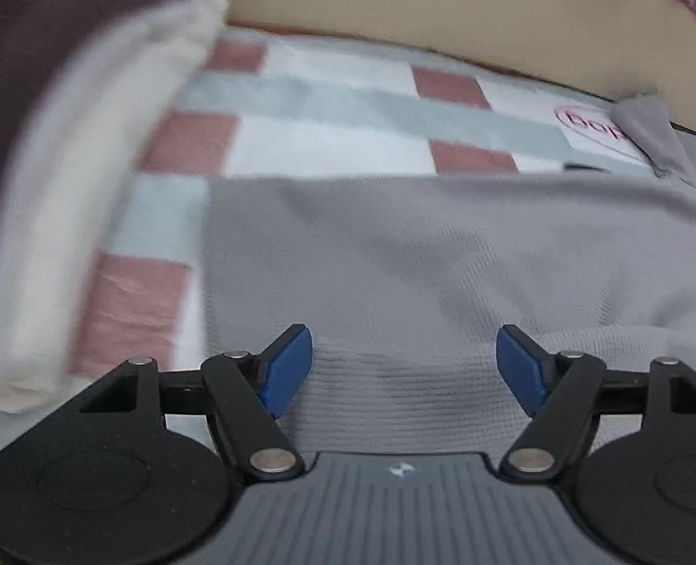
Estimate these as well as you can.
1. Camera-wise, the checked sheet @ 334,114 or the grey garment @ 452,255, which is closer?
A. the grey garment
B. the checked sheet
A
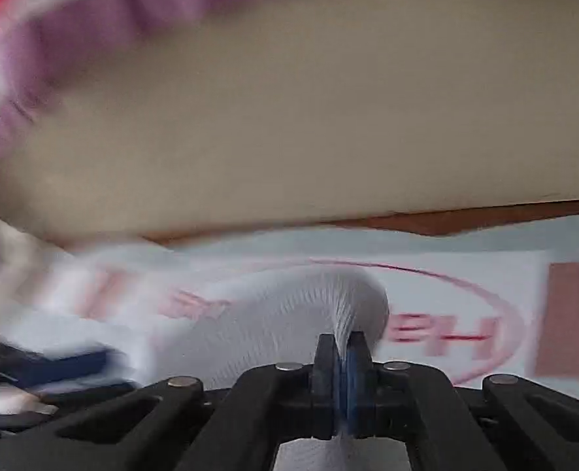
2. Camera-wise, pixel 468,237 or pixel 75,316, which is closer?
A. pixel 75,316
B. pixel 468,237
B
